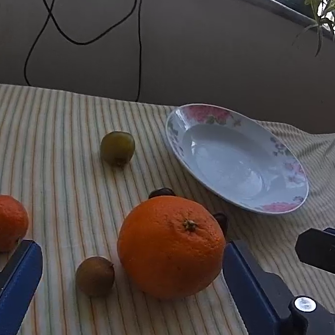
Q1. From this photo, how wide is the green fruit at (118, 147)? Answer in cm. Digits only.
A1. 3.3

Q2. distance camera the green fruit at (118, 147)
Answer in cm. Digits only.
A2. 27.9

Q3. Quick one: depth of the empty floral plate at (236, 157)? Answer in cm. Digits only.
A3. 35.0

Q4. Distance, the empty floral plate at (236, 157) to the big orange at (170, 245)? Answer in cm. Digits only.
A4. 21.5

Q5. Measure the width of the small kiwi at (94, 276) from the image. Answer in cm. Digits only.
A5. 2.5

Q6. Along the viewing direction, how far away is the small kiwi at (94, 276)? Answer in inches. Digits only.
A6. 7.1

